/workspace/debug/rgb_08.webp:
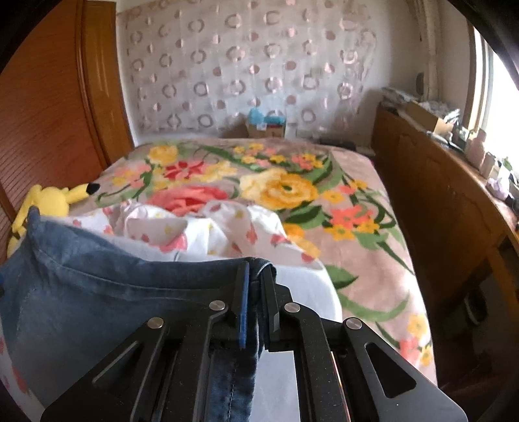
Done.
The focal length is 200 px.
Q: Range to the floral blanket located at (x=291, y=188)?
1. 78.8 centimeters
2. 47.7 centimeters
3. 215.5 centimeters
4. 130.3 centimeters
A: 1.
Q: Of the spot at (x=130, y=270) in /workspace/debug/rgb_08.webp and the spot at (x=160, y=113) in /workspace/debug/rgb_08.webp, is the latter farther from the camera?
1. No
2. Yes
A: 2.
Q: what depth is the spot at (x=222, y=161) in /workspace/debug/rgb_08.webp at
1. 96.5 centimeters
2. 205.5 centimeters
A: 1.
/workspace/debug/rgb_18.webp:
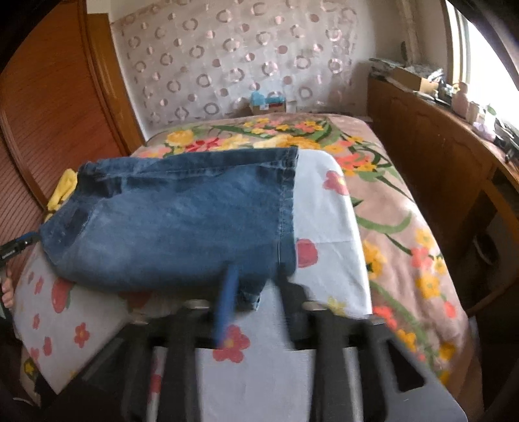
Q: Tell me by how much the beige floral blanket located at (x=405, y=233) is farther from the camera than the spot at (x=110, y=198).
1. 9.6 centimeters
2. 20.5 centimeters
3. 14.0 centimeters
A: 2.
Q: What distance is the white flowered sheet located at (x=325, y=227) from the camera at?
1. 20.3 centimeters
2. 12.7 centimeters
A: 1.
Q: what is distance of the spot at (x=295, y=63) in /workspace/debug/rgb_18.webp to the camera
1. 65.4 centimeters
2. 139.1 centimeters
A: 2.
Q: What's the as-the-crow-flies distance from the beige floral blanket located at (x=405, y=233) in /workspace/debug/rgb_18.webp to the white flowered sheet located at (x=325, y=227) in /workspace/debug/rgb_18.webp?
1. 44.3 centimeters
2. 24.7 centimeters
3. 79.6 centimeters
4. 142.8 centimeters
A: 1.
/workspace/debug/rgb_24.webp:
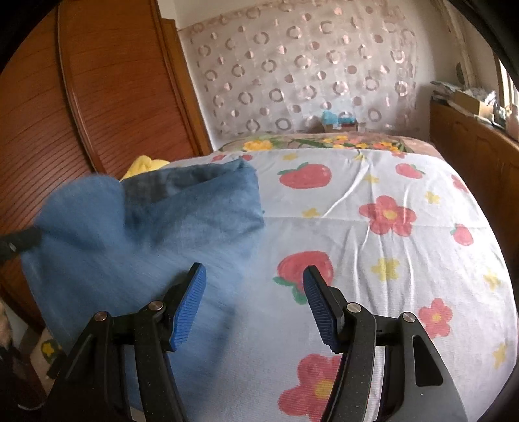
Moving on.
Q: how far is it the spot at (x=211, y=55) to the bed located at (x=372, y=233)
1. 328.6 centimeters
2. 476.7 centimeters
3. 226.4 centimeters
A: 3.
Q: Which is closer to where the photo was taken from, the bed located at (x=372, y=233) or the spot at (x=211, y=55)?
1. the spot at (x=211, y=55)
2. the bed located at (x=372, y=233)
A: 2.
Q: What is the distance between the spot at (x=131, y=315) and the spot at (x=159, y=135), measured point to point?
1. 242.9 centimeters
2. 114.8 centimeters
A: 2.
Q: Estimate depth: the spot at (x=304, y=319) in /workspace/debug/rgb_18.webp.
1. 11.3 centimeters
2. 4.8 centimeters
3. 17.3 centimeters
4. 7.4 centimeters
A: 4.
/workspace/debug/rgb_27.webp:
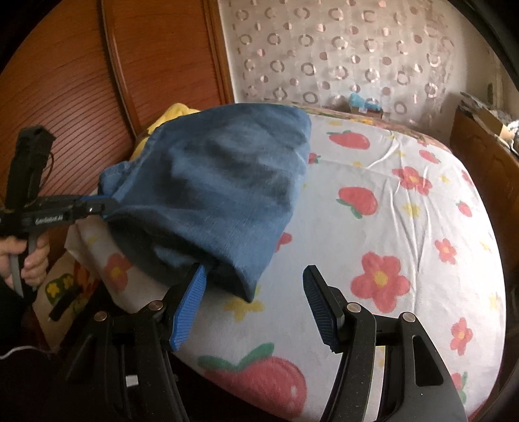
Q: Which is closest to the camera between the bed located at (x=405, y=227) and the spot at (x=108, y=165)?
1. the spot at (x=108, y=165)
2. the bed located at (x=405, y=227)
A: 2.
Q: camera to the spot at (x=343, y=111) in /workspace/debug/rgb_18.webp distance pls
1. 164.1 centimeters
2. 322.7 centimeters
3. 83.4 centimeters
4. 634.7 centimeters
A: 1.
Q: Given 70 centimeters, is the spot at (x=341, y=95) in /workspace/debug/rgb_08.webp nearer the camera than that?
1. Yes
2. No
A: 2.
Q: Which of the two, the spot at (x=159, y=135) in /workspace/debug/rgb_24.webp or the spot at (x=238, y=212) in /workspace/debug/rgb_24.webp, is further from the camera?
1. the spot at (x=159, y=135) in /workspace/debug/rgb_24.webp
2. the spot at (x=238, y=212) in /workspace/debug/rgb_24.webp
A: 1.
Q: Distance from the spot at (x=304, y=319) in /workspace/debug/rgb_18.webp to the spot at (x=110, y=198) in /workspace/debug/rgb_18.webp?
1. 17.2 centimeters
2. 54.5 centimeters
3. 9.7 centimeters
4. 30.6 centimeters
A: 4.
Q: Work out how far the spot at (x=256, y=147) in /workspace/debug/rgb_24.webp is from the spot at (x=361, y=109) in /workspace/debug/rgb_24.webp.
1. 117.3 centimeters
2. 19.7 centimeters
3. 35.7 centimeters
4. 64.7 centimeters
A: 1.
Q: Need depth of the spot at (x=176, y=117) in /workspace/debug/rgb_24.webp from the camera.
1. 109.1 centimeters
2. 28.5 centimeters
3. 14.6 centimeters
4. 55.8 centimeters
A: 1.
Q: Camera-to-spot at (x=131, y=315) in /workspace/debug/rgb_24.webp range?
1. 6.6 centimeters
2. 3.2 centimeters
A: 1.
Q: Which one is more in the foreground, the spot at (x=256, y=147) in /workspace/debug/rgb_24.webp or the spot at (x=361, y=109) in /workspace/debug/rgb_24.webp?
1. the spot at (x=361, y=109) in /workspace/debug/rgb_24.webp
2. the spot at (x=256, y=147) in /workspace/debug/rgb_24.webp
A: 2.
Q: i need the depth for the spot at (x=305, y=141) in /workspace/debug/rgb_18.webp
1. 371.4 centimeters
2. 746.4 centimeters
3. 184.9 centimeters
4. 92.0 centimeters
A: 4.
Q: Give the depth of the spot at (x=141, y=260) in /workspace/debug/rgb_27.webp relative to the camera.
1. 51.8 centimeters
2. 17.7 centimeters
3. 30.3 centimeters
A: 2.
